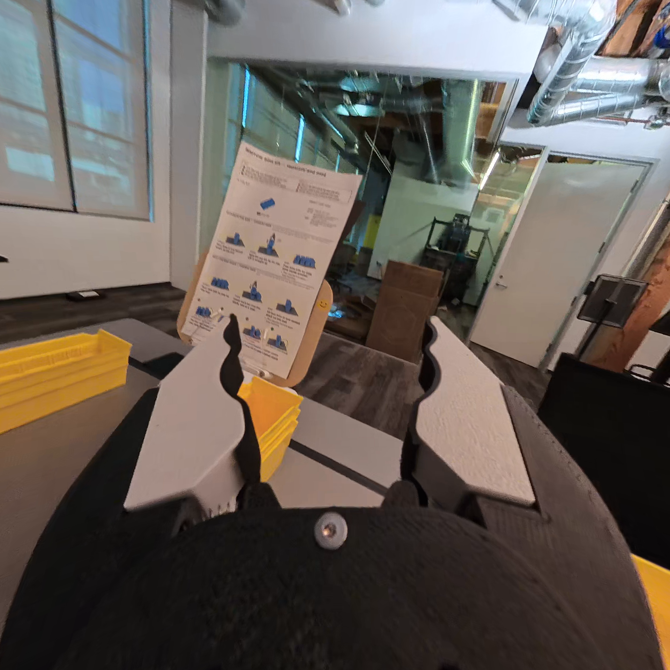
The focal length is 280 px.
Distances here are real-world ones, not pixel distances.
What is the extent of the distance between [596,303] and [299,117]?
5362 mm

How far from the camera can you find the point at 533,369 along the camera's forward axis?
3.625m

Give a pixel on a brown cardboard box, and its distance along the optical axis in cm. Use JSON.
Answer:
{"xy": [406, 308], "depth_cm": 281.1}

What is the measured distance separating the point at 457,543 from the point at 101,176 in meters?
3.761

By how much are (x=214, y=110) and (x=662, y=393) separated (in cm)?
406.1

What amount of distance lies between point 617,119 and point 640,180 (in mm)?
647

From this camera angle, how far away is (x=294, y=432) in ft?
2.063

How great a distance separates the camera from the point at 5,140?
2060 mm

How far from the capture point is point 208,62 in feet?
9.212

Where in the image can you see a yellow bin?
(275, 413)

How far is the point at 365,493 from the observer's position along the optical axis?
52.4 cm

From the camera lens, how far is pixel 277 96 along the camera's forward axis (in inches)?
169.61

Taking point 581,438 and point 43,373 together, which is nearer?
point 43,373

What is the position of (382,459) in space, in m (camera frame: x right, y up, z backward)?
(0.104, -0.272, -0.614)

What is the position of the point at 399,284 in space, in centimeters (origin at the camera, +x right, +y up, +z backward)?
(63.8, 49.7, -277.2)

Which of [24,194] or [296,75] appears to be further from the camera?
[296,75]

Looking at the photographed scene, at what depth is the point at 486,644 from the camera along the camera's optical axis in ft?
0.127

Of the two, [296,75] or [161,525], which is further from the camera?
[296,75]

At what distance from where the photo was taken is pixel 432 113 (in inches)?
165.53
